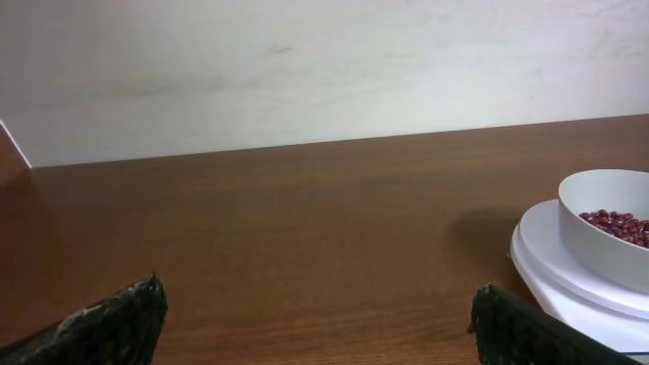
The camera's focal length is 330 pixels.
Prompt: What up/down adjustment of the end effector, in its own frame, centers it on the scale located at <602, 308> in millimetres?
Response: Down: 119 mm.

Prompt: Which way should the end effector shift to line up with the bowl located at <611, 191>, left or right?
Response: Right.

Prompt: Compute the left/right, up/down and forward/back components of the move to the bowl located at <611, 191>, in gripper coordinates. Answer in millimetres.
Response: Right: 266 mm, down: 67 mm, forward: 197 mm.

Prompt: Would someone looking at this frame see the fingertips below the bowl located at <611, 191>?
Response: Yes.

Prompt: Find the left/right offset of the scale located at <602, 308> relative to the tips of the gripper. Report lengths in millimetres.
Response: Right: 208 mm.

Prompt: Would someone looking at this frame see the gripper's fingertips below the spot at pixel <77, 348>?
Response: No.

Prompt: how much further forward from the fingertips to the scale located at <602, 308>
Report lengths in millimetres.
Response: 107 mm.

